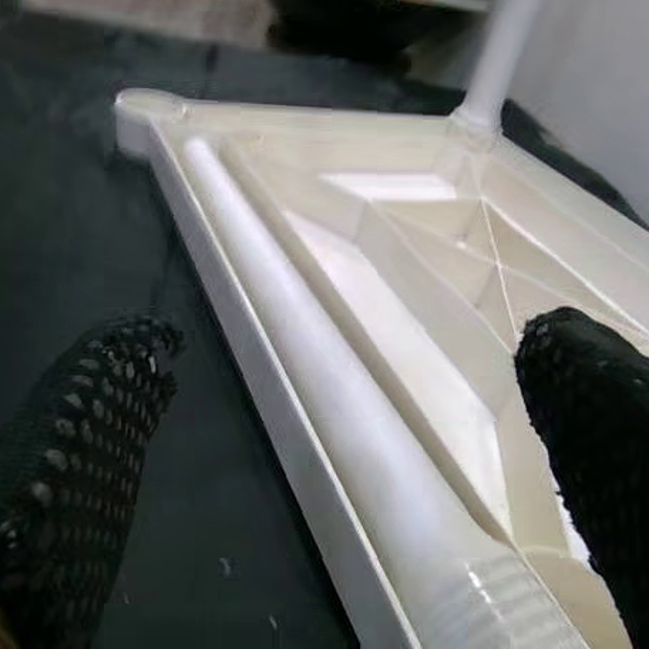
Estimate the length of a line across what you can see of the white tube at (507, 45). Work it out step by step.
Actual size ≈ 3.6 cm
Endpoints: (485, 38), (521, 50)
Apparent size = √((521 - 485)² + (50 - 38)²) = 38 px
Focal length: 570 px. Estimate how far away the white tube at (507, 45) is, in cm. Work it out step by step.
Depth = focal length × actual size / apparent size = 570 × 3.6 / 38 = 54.0 cm
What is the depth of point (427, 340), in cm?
31.0
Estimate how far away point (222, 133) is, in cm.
41.7
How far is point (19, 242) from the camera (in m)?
0.316
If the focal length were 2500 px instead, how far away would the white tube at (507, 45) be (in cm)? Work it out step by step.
Depth = focal length × actual size / apparent size = 2500 × 3.6 / 38 = 236.8 cm
